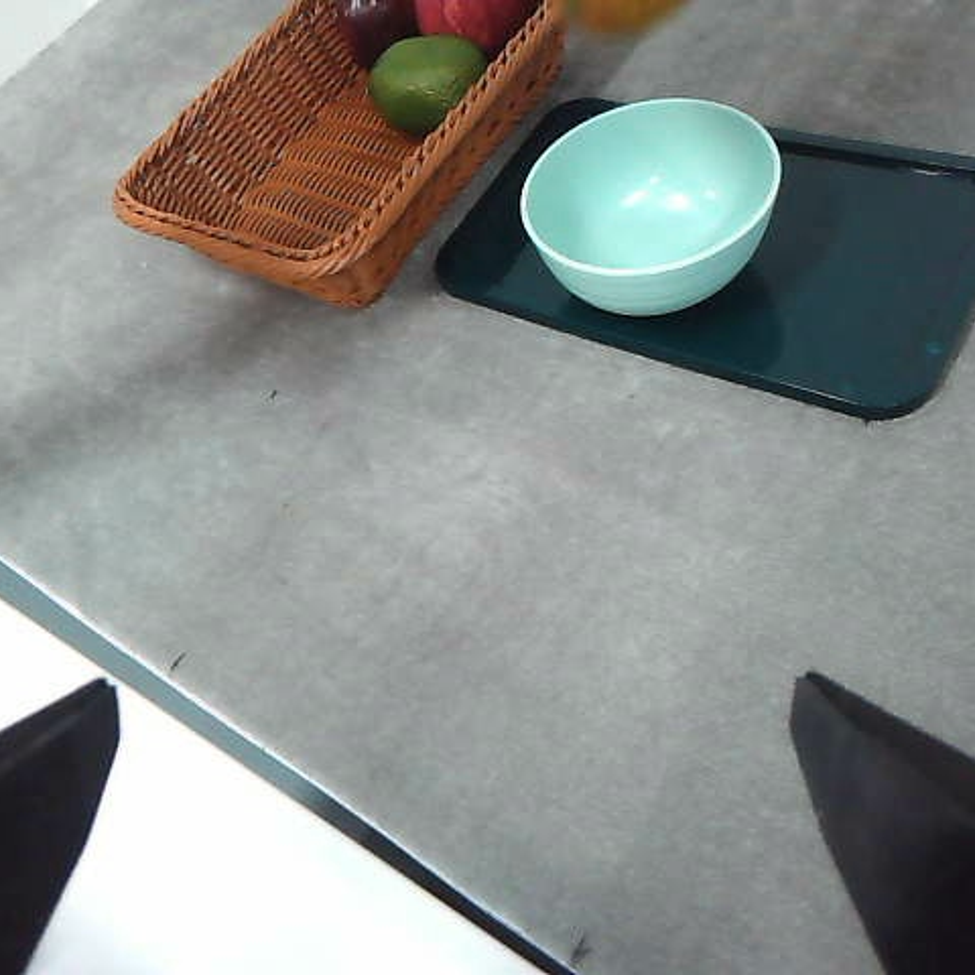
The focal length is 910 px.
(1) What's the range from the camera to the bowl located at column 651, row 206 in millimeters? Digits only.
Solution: 483
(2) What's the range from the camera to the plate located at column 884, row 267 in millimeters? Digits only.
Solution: 438
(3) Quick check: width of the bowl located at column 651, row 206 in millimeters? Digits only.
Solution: 117
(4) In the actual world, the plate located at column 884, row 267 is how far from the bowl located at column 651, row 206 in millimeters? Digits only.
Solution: 119
